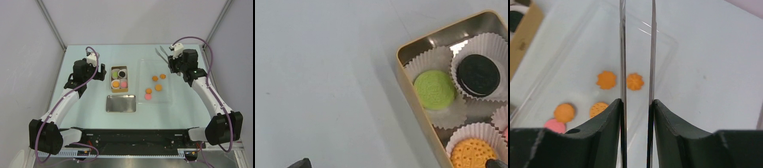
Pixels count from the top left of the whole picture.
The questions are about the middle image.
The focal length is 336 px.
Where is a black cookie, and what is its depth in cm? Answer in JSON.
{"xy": [480, 72], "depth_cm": 34.9}
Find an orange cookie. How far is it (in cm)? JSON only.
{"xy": [473, 160], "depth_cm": 32.4}
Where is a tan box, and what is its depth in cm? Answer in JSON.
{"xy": [433, 135], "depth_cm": 31.3}
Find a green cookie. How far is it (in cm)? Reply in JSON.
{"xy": [433, 89], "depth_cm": 35.4}
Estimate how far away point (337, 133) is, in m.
0.354
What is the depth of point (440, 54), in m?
0.356
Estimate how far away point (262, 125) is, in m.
0.358
